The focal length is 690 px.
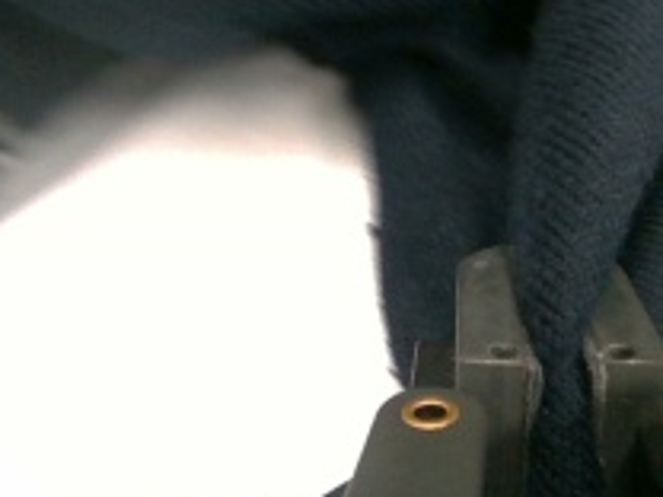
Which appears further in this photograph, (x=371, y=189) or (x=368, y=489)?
(x=371, y=189)

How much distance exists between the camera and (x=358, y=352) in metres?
0.12

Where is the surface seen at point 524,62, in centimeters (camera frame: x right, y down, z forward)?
(3.6, -3.5, 12.6)

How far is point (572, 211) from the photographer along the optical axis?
0.288 feet

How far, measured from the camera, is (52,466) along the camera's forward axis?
12.7cm

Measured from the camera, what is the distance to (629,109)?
0.09 metres

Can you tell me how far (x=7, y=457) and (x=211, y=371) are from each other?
35 millimetres

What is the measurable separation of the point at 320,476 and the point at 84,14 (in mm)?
82

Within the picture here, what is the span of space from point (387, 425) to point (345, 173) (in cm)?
8.1

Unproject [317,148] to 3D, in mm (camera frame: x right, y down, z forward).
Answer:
(-2, -20, 143)

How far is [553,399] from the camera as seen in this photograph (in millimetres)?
79

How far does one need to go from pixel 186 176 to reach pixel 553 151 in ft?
0.27

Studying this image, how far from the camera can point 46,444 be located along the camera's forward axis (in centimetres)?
12.9

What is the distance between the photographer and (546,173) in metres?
0.09

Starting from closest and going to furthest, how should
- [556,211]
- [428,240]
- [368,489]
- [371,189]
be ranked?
[368,489]
[556,211]
[428,240]
[371,189]

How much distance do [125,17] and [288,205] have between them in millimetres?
50

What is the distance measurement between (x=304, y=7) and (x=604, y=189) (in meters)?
0.06

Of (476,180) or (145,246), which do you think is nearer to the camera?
(476,180)

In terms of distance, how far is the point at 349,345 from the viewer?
12.3cm

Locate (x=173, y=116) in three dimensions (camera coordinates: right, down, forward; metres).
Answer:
(-0.030, -0.026, 0.145)

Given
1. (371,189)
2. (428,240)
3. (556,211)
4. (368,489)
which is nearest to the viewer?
(368,489)

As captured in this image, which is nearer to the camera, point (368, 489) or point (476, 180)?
point (368, 489)

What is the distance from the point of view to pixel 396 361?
116 millimetres
